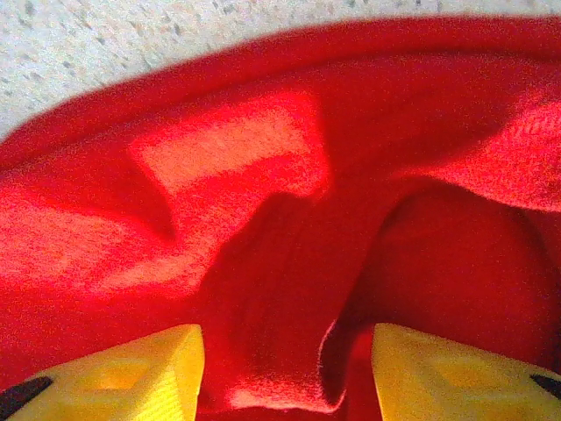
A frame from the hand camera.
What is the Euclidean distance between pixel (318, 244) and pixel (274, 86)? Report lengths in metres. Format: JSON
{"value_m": 0.059}

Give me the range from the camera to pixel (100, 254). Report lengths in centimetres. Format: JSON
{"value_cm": 15.1}

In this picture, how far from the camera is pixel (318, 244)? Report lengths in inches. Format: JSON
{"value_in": 4.9}

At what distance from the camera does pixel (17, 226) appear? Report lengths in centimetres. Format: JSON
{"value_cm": 15.6}

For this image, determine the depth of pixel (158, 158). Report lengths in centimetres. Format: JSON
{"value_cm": 13.6}

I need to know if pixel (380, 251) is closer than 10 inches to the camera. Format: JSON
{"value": true}

